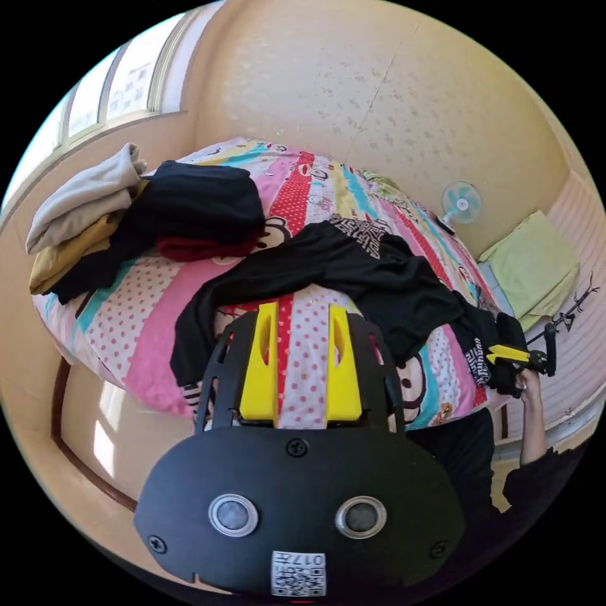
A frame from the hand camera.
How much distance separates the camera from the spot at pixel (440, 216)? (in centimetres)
152.3 centimetres or so.
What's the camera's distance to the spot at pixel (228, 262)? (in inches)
It's about 15.2 inches away.
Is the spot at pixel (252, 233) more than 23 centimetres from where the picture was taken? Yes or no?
yes
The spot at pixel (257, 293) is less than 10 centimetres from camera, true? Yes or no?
no
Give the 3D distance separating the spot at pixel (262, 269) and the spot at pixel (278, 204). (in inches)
Estimated: 13.5 inches.
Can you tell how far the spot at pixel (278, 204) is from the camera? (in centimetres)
Looks like 57.0 centimetres.
